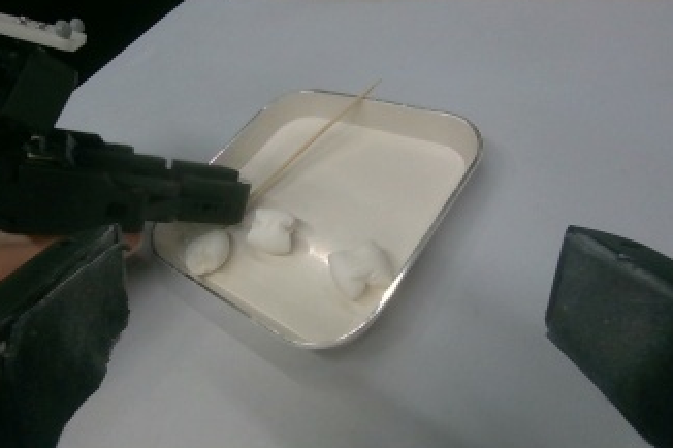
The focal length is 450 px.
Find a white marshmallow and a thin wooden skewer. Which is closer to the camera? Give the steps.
White marshmallow: pixel (207, 252), depth ≈ 25.2 cm
Thin wooden skewer: pixel (271, 180), depth ≈ 28.3 cm
Comparison: 25.2 < 28.3
Closer: white marshmallow
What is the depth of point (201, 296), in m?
0.245
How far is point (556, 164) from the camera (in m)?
0.222
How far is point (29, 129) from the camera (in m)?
0.196
